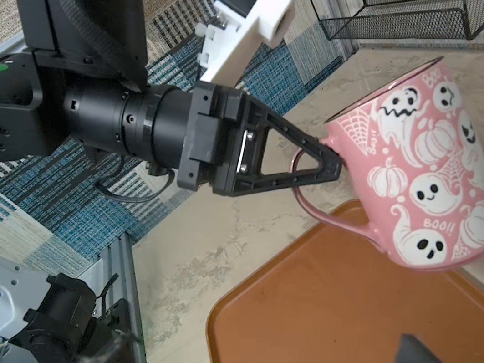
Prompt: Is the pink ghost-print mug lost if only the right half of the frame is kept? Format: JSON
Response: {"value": "no"}

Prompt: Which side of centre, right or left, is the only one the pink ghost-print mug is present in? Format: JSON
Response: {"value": "right"}

